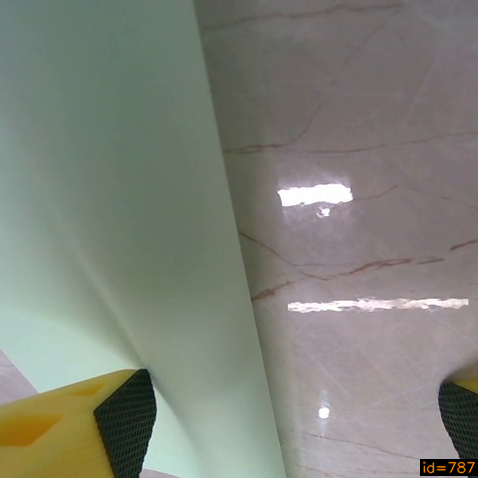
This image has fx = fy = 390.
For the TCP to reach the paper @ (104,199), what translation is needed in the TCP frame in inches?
Left by 1.4 inches, up by 1.9 inches, back by 0.2 inches.
